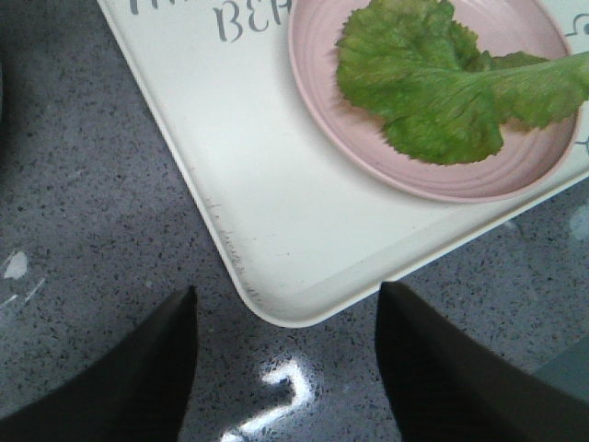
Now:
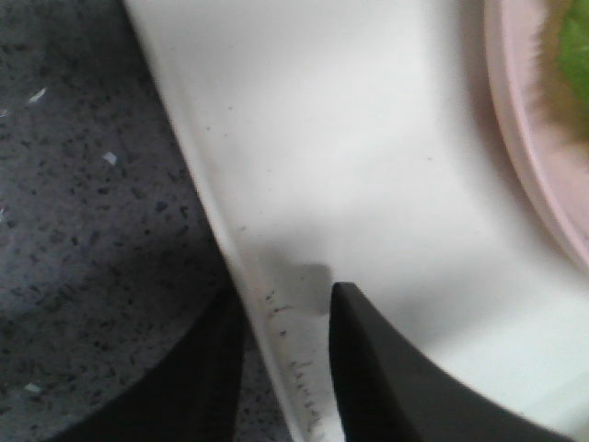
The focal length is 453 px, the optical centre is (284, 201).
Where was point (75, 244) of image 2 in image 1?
[115, 176]
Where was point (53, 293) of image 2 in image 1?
[106, 197]
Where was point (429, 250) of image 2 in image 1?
[292, 175]
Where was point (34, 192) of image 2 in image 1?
[97, 155]
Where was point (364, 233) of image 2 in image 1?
[256, 168]
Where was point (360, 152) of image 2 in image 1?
[249, 132]
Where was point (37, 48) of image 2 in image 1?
[99, 100]
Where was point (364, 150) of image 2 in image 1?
[251, 131]
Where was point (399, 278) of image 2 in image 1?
[277, 189]
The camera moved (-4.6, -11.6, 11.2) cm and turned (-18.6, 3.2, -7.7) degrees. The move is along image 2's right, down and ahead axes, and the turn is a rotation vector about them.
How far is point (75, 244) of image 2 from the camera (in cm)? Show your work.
In image 1: (115, 176)
Lens distortion: small
Corrected for the turn = (115, 176) rotated by (18.6, -3.2, 7.7) degrees = (86, -10)
Shift in y = -10 − 244 = -254 px
Pixels from centre = -10 − 201 = -211 px
Depth = (focal length × move down − pixels from centre × move ahead) / shift = (453 × (-11.6) − (-211) × 11.2) / (-254) = (-5254.8 − (-2363.2)) / (-254) = -2891.6 / (-254) = 11.4 cm
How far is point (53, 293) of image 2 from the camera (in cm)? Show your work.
In image 1: (106, 197)
Lens distortion: small
Corrected for the turn = (106, 197) rotated by (18.6, -3.2, 7.7) degrees = (75, 14)
Shift in y = 14 − 293 = -279 px
Pixels from centre = 14 − 201 = -187 px
Depth = (focal length × move down − pixels from centre × move ahead) / shift = (453 × (-11.6) − (-187) × 11.2) / (-279) = (-5254.8 − (-2094.4)) / (-279) = -3160.4 / (-279) = 11.3 cm
